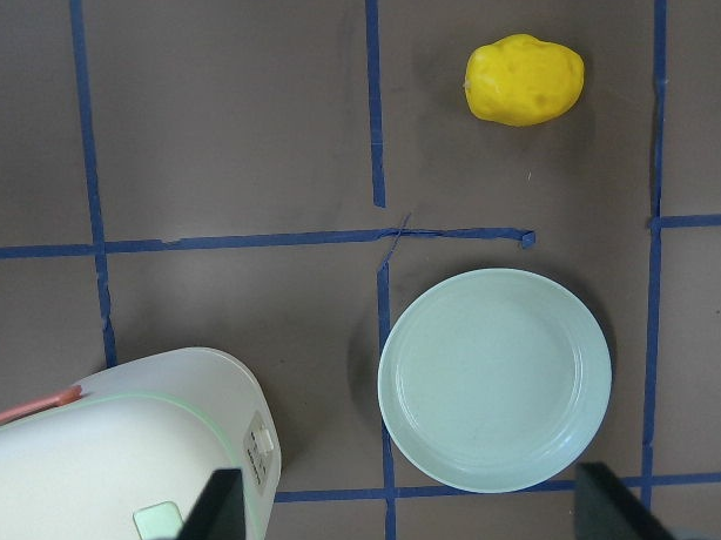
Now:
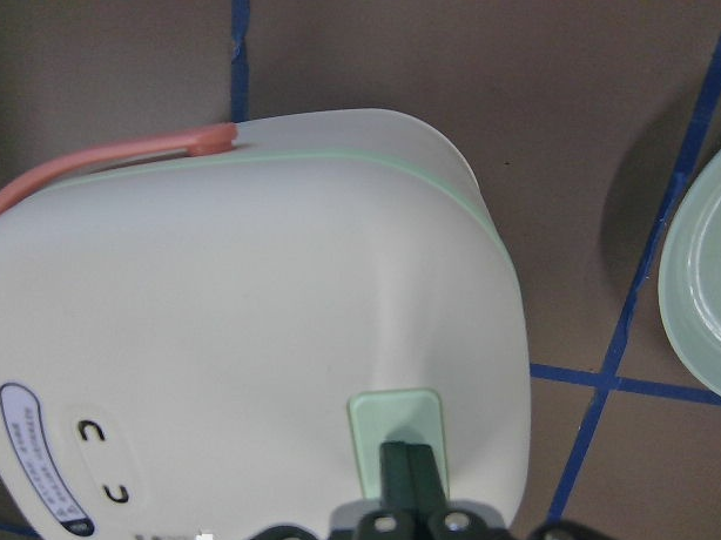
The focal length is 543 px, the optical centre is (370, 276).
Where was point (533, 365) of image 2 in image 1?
[337, 491]
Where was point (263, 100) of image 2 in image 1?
[125, 350]
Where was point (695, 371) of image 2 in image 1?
[429, 472]
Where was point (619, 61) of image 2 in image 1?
[327, 295]
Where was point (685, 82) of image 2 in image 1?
[367, 300]
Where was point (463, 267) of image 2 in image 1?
[179, 440]
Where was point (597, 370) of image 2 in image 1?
[382, 486]
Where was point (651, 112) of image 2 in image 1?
[355, 318]
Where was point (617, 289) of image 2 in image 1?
[374, 427]
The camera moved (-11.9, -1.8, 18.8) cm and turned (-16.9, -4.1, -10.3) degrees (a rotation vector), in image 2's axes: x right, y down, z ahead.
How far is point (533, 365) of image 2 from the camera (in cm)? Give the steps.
Same point in image 1: (337, 491)
Lens distortion: small
Corrected for the turn = (337, 491) rotated by (16.9, 4.1, 10.3) degrees = (355, 316)
Parallax in x = 355 - 533 = -178 px
Pixels from centre = 355 - 370 = -15 px
Depth = (focal length * move right - pixels from centre * move ahead) / parallax = (543 * (-11.9) - (-15) * 18.8) / (-178) = (-6461.7 - (-282)) / (-178) = -6179.7 / (-178) = 34.7 cm
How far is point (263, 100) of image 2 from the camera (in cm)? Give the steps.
Same point in image 1: (125, 350)
Lens distortion: small
Corrected for the turn = (125, 350) rotated by (16.9, 4.1, 10.3) degrees = (172, 148)
Parallax in x = 172 - 263 = -91 px
Pixels from centre = 172 - 370 = -198 px
Depth = (focal length * move right - pixels from centre * move ahead) / parallax = (543 * (-11.9) - (-198) * 18.8) / (-91) = (-6461.7 - (-3722.4)) / (-91) = -2739.3 / (-91) = 30.1 cm
